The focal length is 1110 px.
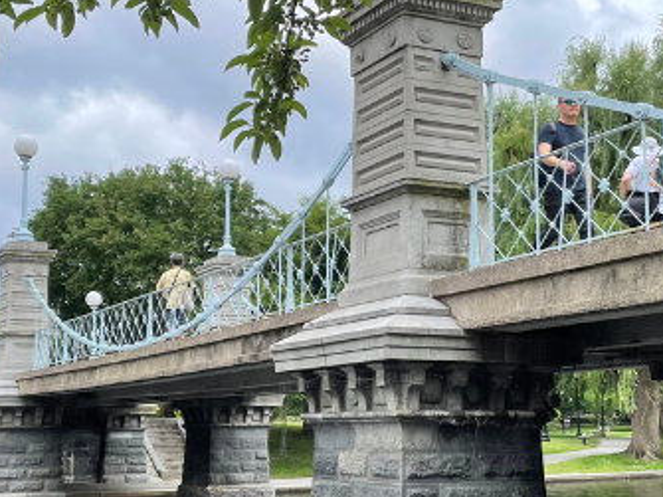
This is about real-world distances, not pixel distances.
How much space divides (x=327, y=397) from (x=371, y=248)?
129 centimetres

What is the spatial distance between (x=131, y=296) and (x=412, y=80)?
31.8 metres

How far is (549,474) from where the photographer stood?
28.1 metres

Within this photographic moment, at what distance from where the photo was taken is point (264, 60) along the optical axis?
4.80 metres

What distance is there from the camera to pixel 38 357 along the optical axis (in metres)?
22.9

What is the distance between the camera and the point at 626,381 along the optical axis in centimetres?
3618

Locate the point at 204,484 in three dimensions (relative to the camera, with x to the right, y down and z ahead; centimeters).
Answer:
(-262, 488, 2291)

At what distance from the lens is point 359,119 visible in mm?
9584

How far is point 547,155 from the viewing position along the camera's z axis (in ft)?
25.7

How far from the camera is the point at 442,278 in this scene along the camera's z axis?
873 centimetres

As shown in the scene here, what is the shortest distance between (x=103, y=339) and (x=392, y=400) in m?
14.6

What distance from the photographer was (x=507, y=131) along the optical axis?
28.6 meters

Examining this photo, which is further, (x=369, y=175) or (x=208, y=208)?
(x=208, y=208)

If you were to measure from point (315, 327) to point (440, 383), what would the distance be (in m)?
1.51

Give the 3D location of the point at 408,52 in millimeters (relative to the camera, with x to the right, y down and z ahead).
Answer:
(617, -1559, 8942)

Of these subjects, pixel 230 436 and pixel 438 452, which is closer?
pixel 438 452

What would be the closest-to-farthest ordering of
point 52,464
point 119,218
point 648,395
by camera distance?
point 52,464 → point 648,395 → point 119,218

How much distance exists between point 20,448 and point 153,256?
1727 cm

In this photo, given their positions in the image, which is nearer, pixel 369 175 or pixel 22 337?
pixel 369 175

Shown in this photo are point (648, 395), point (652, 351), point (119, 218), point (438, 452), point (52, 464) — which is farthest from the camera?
point (119, 218)

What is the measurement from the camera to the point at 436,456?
8.38 m

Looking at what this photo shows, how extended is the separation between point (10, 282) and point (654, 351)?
53.4ft

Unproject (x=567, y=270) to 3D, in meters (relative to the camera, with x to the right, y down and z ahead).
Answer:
(1.59, 0.15, 7.49)
